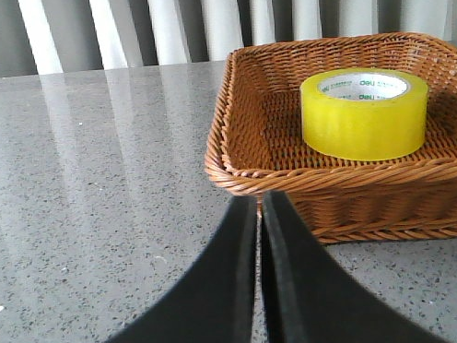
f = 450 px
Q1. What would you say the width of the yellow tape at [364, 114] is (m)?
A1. Close to 0.105 meters.

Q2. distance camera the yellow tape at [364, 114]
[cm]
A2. The yellow tape at [364, 114] sits about 36.1 centimeters away.

